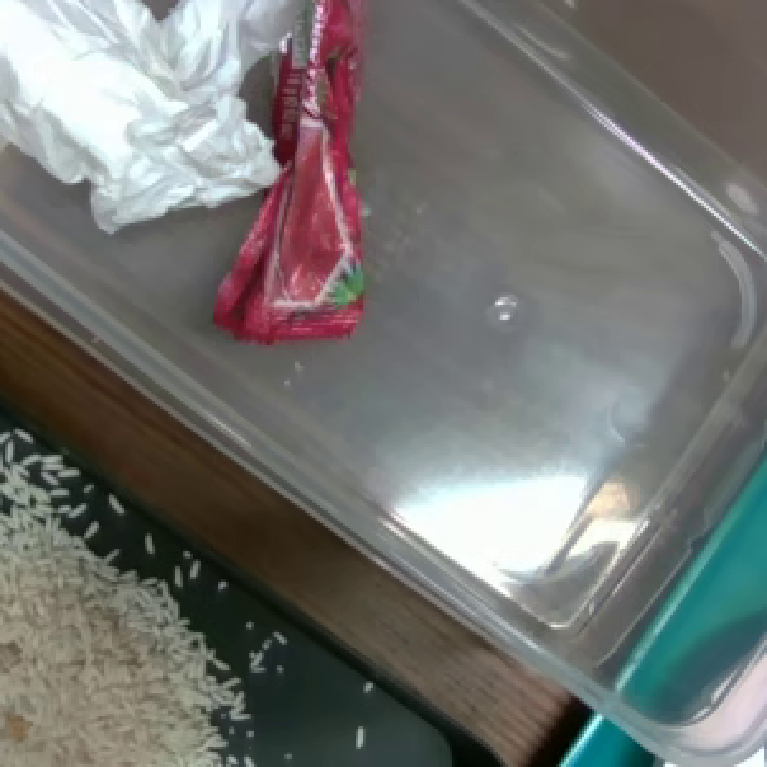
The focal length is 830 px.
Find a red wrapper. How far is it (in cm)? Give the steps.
Position in the image: (293, 283)
Opposite edges: (289, 41), (289, 339)
Size in pixels = 339 - 41 = 298 px
Actual size ~ 9.0 cm
Depth = focal length * actual size / size in pixels = 830 * 9.0 / 298 = 25.1 cm
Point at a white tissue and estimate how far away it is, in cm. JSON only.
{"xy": [102, 85], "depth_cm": 22.1}
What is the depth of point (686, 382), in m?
0.30
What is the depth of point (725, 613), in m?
0.29
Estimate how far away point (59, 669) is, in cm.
26.3
